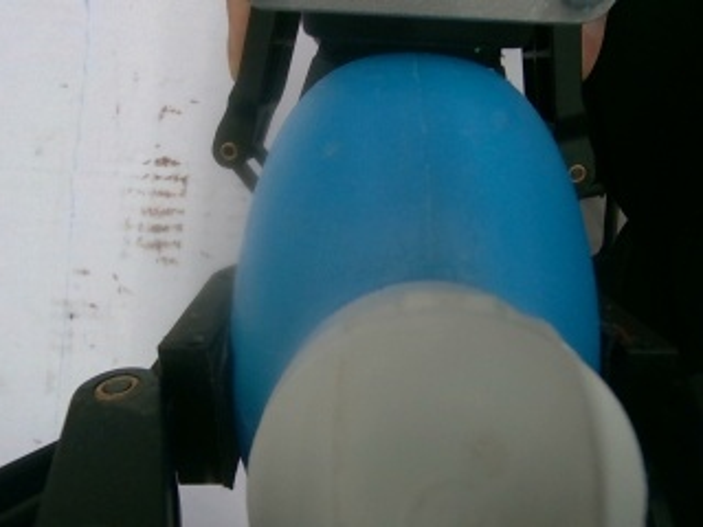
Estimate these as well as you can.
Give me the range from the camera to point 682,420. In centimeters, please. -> 6.6
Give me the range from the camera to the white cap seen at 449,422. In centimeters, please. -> 5.2
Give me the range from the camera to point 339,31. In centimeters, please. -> 9.4
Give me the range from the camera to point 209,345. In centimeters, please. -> 7.4
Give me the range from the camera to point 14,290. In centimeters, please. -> 32.3
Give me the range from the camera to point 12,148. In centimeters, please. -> 31.7
